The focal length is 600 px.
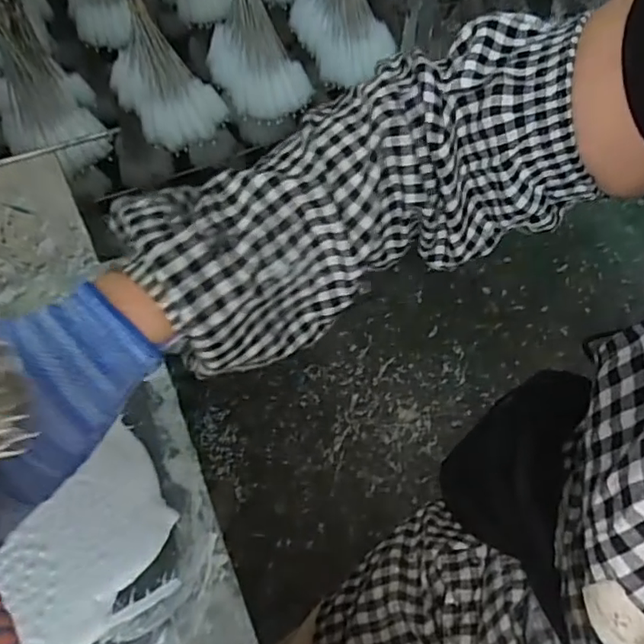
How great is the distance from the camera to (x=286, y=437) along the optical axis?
1160 mm

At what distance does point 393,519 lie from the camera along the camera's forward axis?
109.4 centimetres

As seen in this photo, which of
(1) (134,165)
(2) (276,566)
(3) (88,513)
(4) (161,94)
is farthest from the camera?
(1) (134,165)

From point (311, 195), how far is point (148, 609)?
0.273 m

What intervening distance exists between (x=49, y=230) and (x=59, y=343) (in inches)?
12.90

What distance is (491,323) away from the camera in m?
1.322

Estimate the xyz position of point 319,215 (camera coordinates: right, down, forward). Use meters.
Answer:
(-0.001, -0.054, 0.312)

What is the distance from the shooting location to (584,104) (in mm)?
284

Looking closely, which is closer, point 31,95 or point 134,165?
point 31,95

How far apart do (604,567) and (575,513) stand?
136 millimetres

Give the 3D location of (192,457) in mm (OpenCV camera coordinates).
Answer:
(-93, 98, 433)

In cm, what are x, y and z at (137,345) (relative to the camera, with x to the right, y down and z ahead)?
(-8.1, 1.1, 27.0)

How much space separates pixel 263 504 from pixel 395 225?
33.59 inches

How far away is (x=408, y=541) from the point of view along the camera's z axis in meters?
0.507

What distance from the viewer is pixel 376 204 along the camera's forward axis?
31.7 cm

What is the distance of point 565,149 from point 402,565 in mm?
343

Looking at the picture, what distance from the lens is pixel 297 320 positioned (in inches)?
13.48

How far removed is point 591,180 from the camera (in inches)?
12.30

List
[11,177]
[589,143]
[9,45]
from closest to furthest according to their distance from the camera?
[589,143] → [11,177] → [9,45]

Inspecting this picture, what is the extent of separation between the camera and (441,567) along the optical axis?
0.460 meters

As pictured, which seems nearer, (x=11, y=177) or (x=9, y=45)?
(x=11, y=177)

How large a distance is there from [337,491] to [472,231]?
843 mm

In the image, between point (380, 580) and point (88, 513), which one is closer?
point (88, 513)
